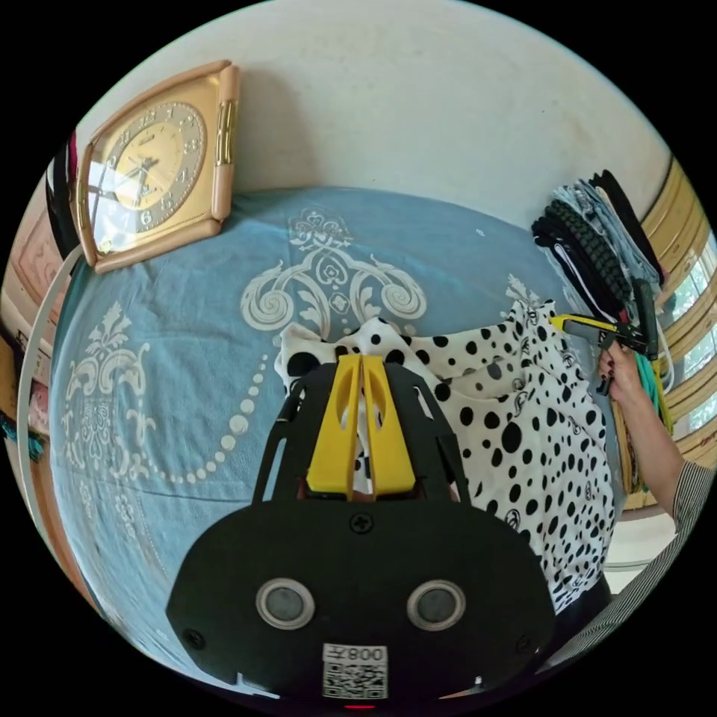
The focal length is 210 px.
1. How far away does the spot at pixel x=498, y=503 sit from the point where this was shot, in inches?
Around 8.6 in
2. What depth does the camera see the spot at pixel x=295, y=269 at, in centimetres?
Around 30.6 cm
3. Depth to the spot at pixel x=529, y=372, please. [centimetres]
Around 29.6 cm
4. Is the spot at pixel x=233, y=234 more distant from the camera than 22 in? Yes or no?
No
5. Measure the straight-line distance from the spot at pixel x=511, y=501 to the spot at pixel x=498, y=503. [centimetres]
Around 2.8 cm
